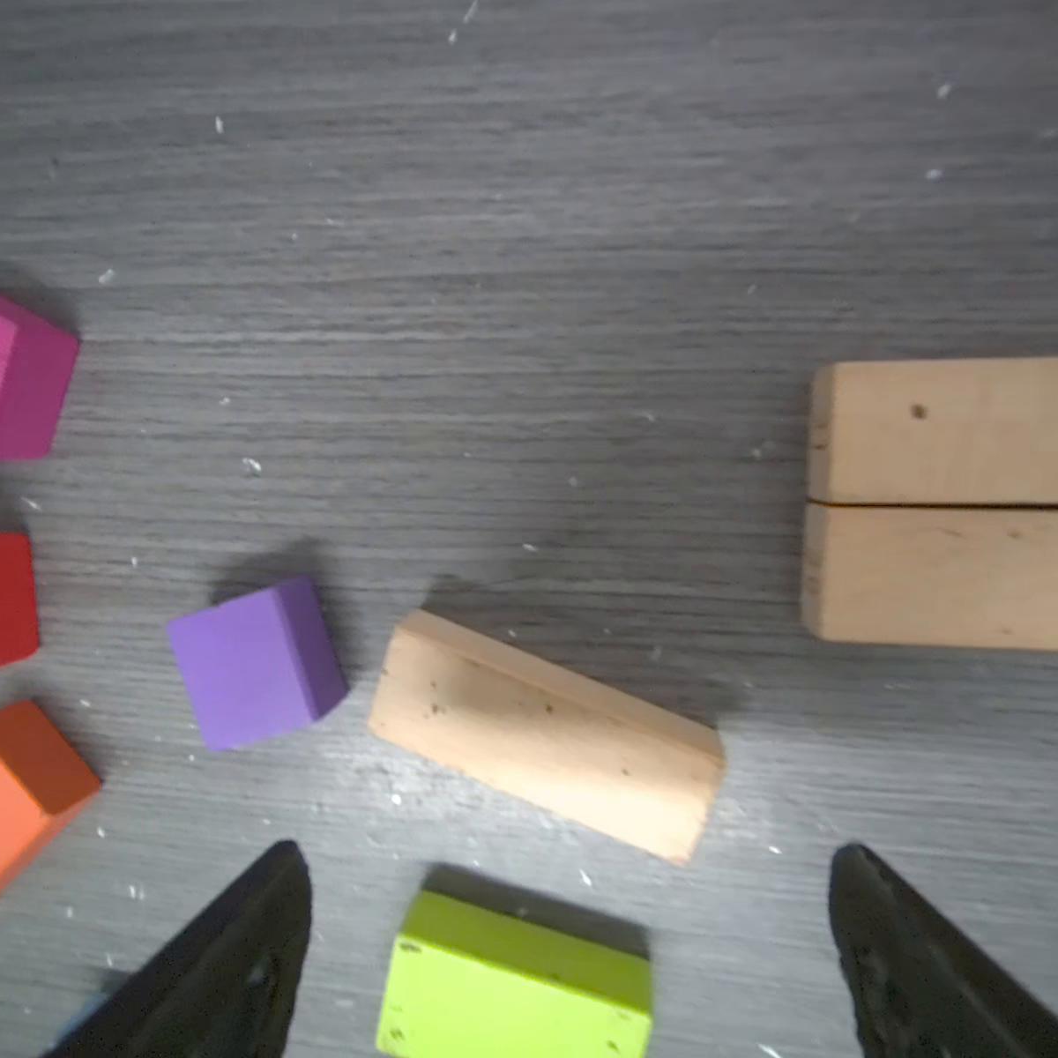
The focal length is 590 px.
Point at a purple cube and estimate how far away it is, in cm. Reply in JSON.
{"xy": [255, 664], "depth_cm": 13.0}
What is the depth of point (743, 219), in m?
0.121
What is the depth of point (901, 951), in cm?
7.2
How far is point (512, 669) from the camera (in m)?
0.127
